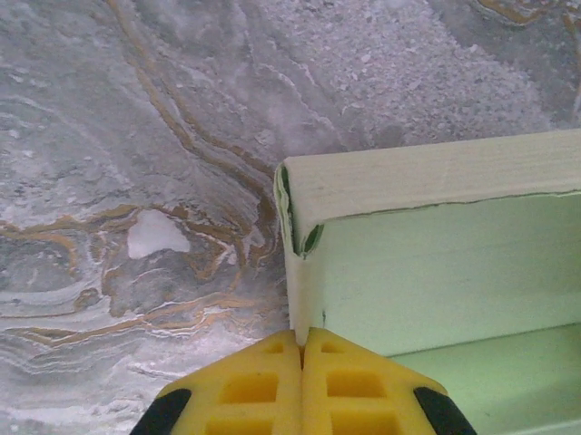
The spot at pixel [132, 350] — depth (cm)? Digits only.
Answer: 13.6
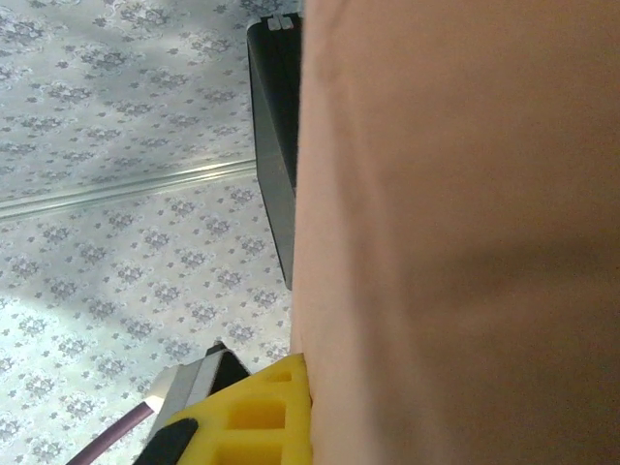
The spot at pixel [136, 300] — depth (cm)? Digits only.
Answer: 77.1
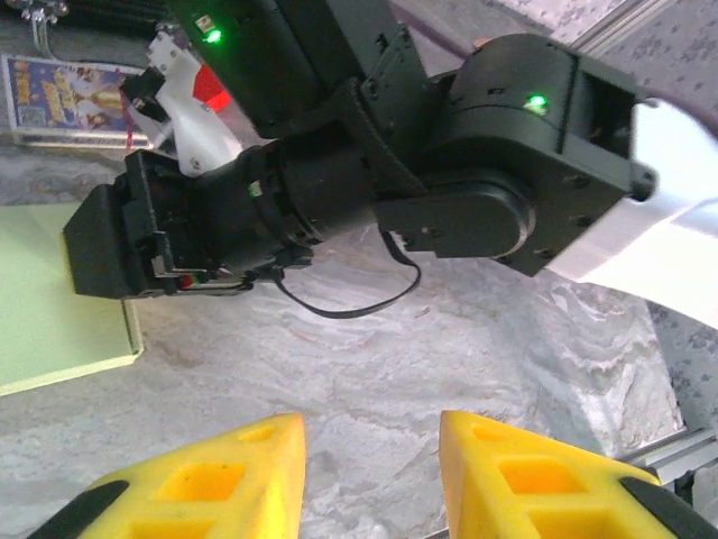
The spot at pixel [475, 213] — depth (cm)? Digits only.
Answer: 15.0
